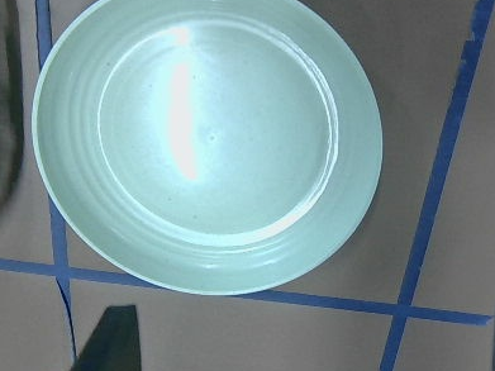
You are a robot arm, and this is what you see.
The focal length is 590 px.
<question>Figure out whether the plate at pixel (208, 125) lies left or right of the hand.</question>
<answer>left</answer>
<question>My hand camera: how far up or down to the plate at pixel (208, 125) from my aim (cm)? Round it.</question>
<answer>3 up</answer>
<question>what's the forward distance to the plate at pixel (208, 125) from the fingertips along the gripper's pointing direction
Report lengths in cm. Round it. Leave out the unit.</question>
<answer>19</answer>
